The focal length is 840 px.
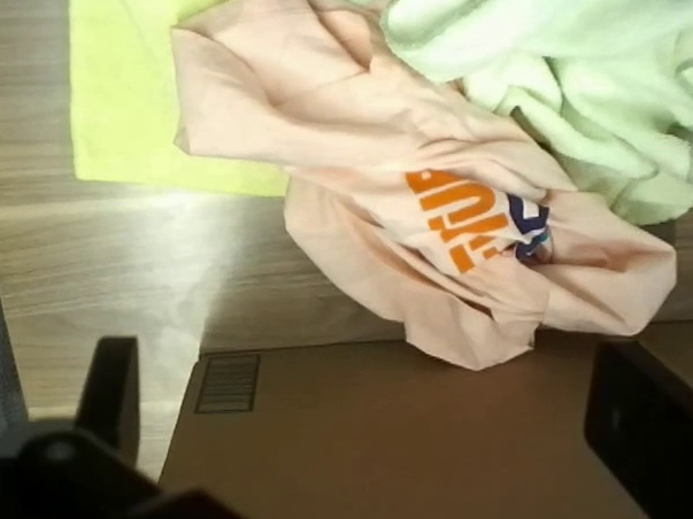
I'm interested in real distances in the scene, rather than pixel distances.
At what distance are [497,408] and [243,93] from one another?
0.240 metres

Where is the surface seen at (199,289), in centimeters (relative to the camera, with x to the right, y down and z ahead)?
(-10.5, 2.2, 59.2)

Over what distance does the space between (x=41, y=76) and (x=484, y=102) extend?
0.281 m

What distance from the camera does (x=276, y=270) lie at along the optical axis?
23.16 inches

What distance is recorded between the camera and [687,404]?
141 millimetres

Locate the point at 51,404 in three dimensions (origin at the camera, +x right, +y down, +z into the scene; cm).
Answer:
(-22.7, 11.3, 62.4)

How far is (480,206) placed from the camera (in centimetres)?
47.7

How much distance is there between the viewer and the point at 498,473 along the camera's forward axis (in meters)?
0.465

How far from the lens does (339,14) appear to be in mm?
473

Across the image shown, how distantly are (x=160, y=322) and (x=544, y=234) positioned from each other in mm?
270

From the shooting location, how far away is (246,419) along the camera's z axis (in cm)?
53.2

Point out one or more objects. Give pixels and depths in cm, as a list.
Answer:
- paler yellow towel (584, 6): 45.8 cm

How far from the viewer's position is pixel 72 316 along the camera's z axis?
597mm

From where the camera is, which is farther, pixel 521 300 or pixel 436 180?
pixel 521 300

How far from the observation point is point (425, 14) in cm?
44.4

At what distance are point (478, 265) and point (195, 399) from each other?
20.4 centimetres

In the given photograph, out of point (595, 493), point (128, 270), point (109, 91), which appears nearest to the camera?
point (595, 493)
